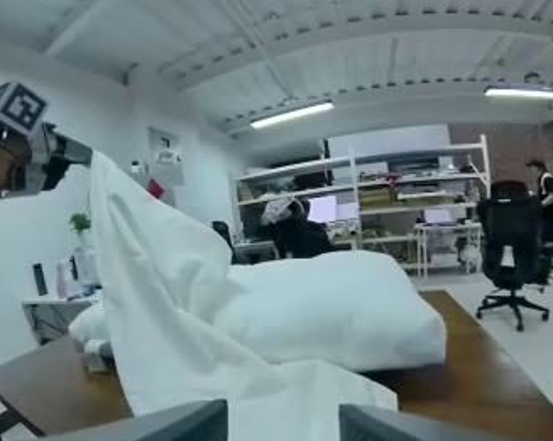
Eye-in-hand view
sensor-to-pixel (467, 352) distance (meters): 0.3
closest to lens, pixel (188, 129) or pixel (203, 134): pixel (188, 129)
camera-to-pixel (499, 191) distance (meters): 1.6
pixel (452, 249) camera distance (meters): 3.6
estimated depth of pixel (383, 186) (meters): 3.6
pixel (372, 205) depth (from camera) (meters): 3.6
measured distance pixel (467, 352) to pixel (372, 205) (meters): 3.5
